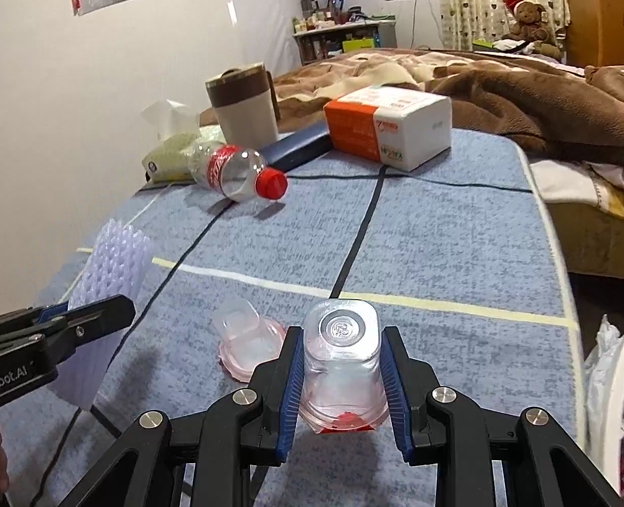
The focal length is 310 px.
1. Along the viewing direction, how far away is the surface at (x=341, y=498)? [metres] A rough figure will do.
0.11 m
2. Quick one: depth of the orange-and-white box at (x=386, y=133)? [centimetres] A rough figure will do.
30 cm
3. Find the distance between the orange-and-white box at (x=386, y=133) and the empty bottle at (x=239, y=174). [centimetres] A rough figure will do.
16 cm
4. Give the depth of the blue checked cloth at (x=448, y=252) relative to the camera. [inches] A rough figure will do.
8 in
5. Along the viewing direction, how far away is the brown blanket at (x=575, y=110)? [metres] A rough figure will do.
0.38 m
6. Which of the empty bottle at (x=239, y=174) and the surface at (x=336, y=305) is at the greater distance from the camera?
The empty bottle at (x=239, y=174)
